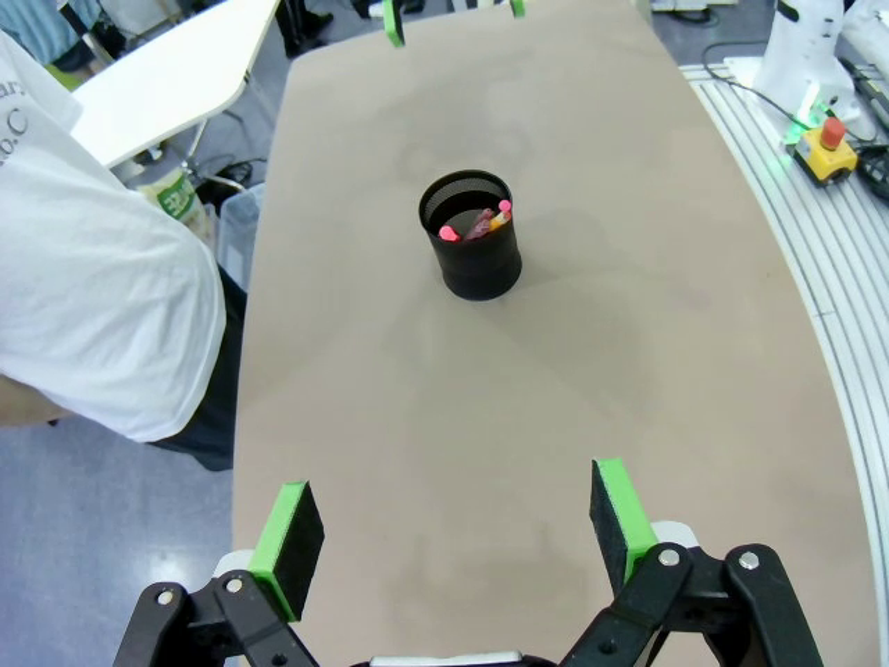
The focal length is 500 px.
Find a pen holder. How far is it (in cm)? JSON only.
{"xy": [472, 256], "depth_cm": 42.7}
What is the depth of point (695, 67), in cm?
76.0
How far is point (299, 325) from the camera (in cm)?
53.3
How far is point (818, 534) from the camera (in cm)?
33.2
